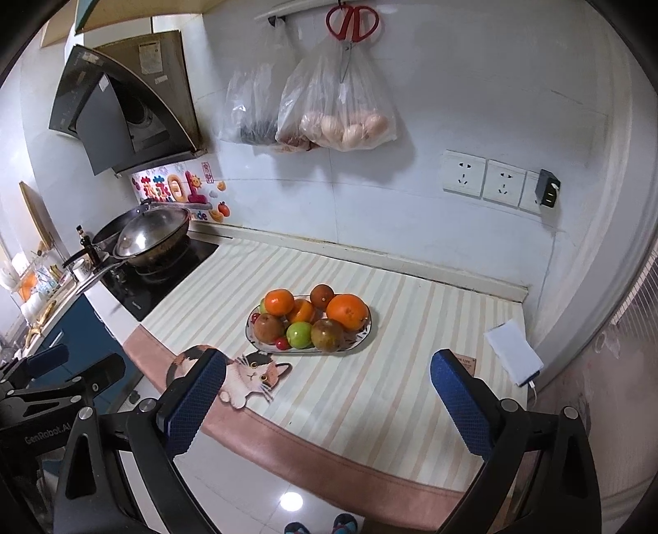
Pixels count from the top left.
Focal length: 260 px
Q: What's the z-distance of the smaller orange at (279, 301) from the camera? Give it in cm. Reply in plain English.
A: The smaller orange at (279, 301) appears at a camera distance of 50.4 centimetres.
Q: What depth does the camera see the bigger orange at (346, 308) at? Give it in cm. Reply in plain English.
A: From where the picture was taken, the bigger orange at (346, 308) is about 50.0 centimetres away.
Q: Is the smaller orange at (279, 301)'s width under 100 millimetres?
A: yes
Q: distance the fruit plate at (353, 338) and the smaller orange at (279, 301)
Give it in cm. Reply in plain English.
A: The estimated distance from the smaller orange at (279, 301) to the fruit plate at (353, 338) is 17.1 centimetres.
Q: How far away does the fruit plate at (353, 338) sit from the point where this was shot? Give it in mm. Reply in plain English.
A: In this image, the depth of the fruit plate at (353, 338) is roughly 524 millimetres.
